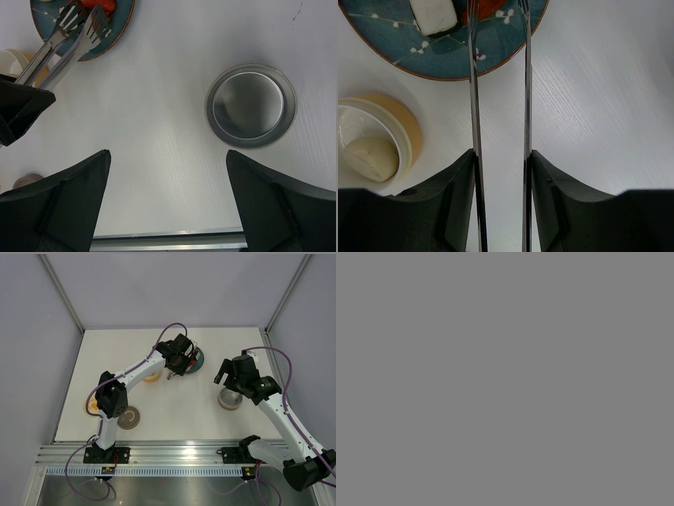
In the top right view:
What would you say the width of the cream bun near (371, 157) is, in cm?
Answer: Close to 5.6 centimetres.
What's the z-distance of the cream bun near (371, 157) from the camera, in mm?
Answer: I'd estimate 217 millimetres.
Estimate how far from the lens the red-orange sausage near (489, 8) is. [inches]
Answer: The camera is 8.1 inches from the red-orange sausage near (489, 8).
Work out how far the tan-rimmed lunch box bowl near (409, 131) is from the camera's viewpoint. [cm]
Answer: Looks like 23.9 centimetres.
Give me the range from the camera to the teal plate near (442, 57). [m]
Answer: Depth: 0.222 metres.
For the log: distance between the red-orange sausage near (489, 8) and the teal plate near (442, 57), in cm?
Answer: Around 7.1 centimetres, point to point.
